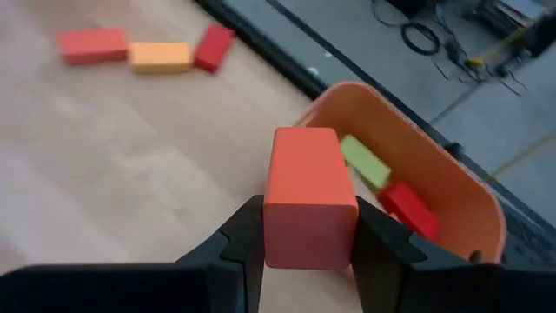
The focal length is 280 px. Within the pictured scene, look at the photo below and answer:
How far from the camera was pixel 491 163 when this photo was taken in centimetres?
163.4

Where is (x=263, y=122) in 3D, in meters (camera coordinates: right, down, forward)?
(-0.017, -0.040, 0.320)

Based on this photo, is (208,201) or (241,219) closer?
(241,219)

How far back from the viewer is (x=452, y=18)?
2165 mm

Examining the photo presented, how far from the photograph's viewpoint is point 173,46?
30.9 centimetres

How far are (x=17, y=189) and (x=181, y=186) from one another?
126mm

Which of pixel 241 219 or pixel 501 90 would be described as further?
pixel 501 90

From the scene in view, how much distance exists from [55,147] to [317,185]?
261mm

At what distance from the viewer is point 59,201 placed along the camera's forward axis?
0.232m

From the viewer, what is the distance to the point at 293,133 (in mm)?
132

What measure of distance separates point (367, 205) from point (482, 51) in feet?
8.610

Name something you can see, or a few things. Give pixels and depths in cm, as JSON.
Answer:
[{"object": "orange bin", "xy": [434, 174], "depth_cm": 29.8}, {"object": "red block", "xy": [307, 196], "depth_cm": 8.9}]

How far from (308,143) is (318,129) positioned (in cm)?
1.6

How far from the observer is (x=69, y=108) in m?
0.265

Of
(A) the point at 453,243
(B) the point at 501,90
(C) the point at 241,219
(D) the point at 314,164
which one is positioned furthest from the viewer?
(B) the point at 501,90

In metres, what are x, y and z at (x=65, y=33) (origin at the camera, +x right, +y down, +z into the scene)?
(-0.212, -0.123, 0.279)

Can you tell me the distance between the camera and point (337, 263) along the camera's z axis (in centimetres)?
9.5

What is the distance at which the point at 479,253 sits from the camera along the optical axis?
25.4 centimetres
